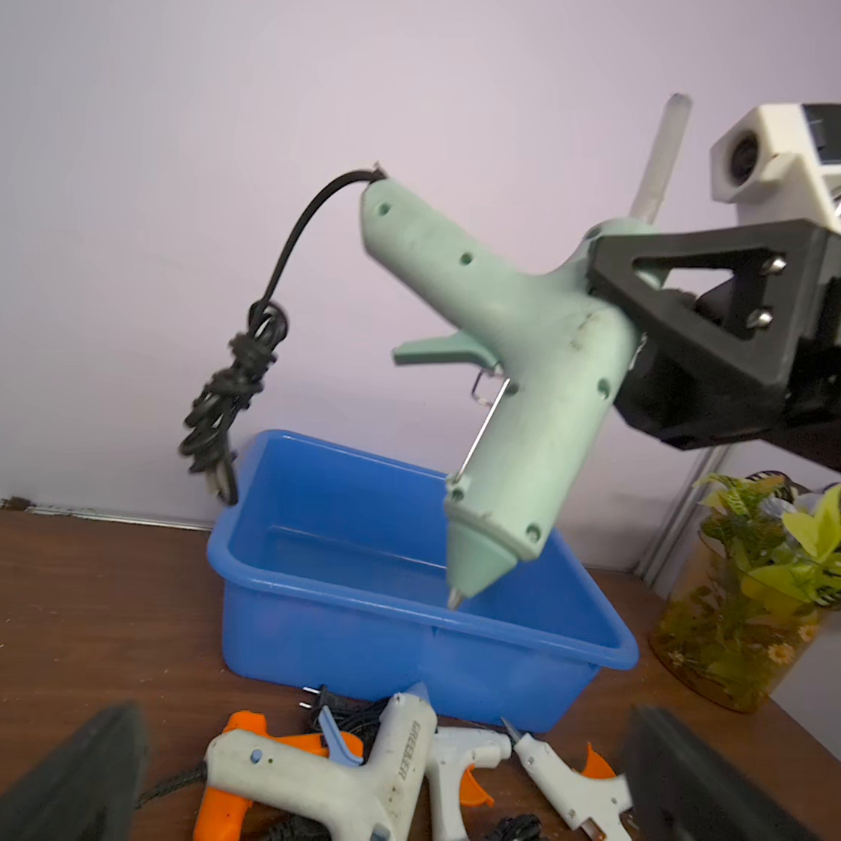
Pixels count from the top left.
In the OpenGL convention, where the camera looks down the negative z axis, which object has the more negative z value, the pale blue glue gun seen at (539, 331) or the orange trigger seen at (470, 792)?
The orange trigger.

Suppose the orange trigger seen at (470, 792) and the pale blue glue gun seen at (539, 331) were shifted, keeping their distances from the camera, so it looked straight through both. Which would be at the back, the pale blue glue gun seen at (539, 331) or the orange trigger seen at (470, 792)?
The orange trigger.

